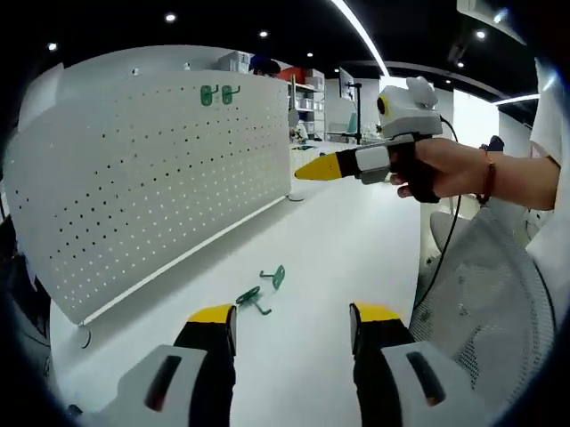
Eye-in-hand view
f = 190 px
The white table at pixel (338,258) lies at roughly 34.7 centimeters from the camera.
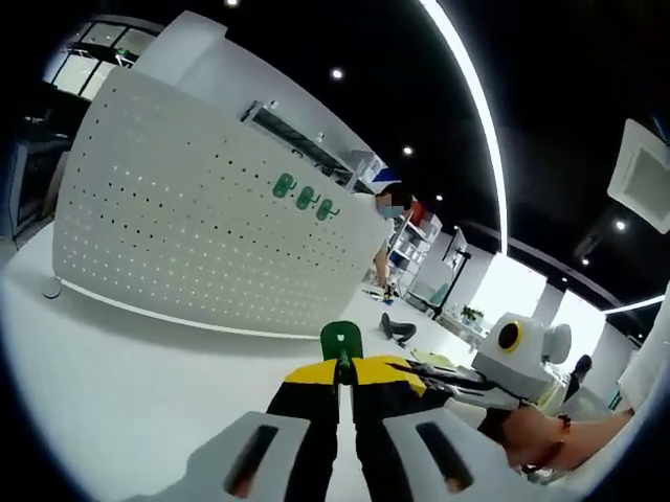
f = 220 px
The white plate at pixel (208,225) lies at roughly 31.1 centimeters from the camera.
